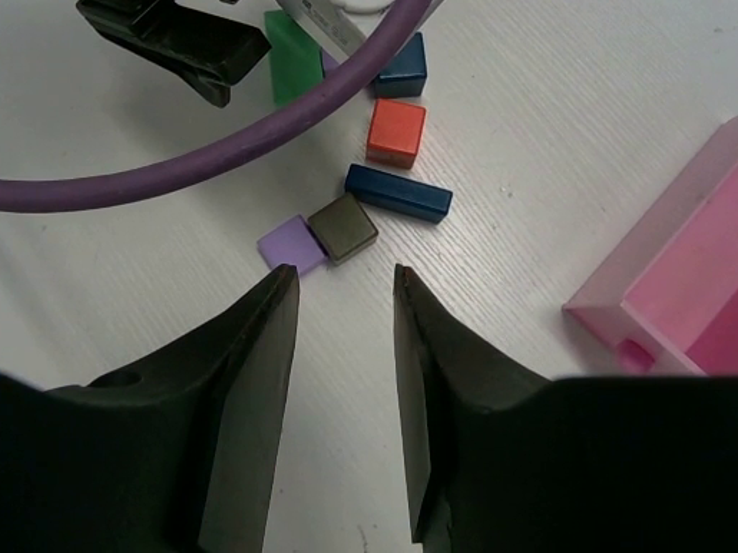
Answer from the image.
the brown block located at (344, 228) width across:
3.0 cm
the brown block located at (344, 228) distance from lens:
30.7 cm
camera depth of the pink rectangular tray located at (727, 281):
33.8 cm
distance between the brown block located at (344, 228) and the pink rectangular tray located at (727, 281):
23.6 cm
